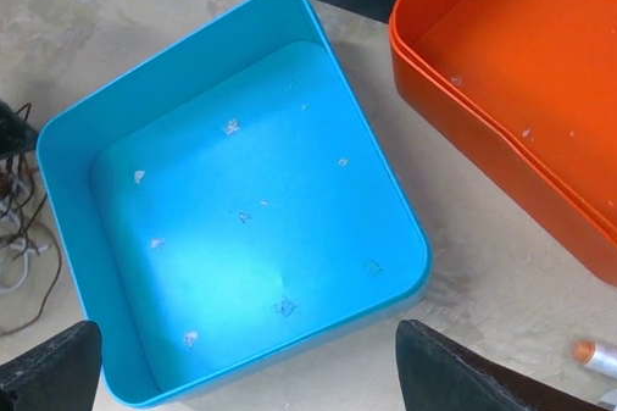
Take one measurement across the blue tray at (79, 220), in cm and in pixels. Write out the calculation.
Physical size: about 19.5 cm
Edges: (67, 256), (373, 133)
Size in pixels = sqrt((373 - 67)^2 + (256 - 133)^2) = 330 px
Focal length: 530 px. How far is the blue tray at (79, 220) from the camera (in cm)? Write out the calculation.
Distance = focal length * physical size / size in pixels = 530 * 19.5 / 330 = 31.3 cm
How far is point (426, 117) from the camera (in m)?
0.304
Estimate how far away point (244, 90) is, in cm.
34.5
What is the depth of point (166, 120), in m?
0.360
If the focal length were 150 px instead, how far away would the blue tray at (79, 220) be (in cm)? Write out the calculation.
Distance = focal length * physical size / size in pixels = 150 * 19.5 / 330 = 8.9 cm
